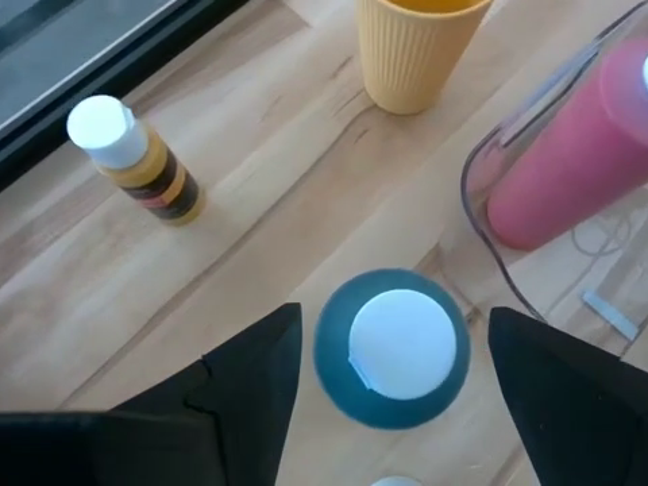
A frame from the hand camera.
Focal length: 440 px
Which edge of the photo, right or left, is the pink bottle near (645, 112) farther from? left
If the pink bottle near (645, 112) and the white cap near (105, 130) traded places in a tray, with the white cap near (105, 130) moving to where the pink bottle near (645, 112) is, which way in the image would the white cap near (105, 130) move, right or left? right
